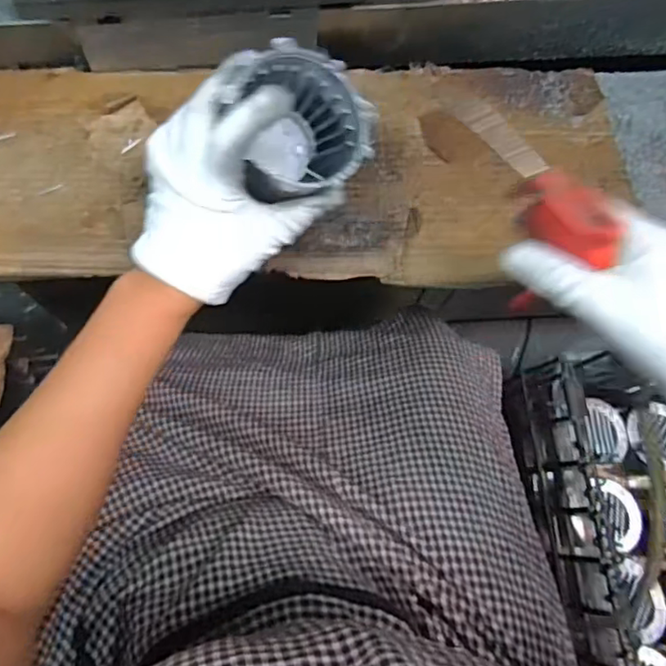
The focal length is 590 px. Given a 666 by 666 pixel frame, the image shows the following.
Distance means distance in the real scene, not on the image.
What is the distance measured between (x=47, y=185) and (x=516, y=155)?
377 millimetres

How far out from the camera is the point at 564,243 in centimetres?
33.8

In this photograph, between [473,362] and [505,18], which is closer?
[505,18]

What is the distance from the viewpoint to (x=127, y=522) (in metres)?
0.520

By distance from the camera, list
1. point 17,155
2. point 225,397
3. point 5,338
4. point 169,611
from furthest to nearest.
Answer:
point 225,397 > point 5,338 > point 17,155 > point 169,611

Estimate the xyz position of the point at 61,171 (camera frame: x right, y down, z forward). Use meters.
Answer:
(-0.236, -0.140, 0.479)

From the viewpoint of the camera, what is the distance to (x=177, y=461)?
57.1 centimetres

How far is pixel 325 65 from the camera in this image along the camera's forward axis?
1.212 ft

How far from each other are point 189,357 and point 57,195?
31.4 cm

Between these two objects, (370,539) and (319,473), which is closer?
(370,539)

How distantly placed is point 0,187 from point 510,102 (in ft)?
1.492

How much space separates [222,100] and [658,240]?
10.18 inches

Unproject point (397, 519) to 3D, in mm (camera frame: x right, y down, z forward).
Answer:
(48, 142, 524)

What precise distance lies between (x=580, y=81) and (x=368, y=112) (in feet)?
0.897

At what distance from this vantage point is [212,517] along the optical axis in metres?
0.515

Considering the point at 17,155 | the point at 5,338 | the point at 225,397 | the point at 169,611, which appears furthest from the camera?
the point at 225,397

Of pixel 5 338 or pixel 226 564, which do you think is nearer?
pixel 226 564

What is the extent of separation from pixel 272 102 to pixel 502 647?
0.406m

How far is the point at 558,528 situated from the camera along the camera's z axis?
33.55 inches

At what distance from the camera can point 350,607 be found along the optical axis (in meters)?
0.437

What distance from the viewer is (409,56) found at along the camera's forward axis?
55.0 cm

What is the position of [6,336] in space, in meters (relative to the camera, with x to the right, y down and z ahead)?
(-0.319, 0.002, 0.564)

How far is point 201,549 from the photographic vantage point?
19.00 inches
